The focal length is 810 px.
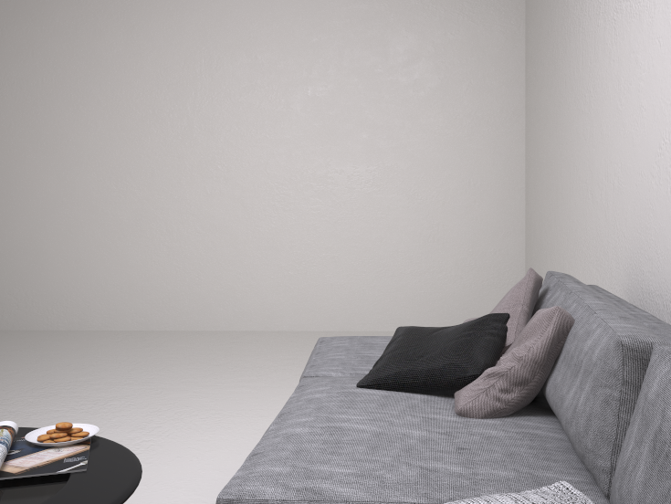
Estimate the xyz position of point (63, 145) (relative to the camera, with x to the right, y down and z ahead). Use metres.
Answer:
(-2.16, -0.85, 6.59)

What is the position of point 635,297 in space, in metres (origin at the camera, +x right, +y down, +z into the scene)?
(1.05, 0.16, 2.78)

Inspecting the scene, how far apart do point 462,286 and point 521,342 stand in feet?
13.5

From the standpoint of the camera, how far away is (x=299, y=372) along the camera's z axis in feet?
16.1

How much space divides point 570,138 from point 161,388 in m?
2.59

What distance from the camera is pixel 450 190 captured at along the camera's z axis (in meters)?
6.24

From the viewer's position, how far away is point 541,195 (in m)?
5.22

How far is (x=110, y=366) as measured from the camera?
5.20 metres

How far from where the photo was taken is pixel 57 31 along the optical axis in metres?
6.54

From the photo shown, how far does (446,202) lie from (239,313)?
1862 millimetres

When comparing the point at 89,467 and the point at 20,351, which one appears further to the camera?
the point at 20,351

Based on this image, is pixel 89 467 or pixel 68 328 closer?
pixel 89 467

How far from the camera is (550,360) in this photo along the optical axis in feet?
6.94

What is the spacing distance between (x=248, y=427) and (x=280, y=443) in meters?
1.83

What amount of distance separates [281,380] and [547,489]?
3563mm

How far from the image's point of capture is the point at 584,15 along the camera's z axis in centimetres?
367

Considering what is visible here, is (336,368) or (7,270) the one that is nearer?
(336,368)

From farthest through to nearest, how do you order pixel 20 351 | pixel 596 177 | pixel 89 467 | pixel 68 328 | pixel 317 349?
pixel 68 328 > pixel 20 351 > pixel 596 177 > pixel 317 349 > pixel 89 467

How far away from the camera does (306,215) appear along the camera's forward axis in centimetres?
640

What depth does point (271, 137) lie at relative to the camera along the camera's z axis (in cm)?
639

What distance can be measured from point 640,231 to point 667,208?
0.34 meters

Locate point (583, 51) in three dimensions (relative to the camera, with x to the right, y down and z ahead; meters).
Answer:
(1.17, -0.94, 3.70)

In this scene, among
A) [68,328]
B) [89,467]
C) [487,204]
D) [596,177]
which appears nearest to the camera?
[89,467]
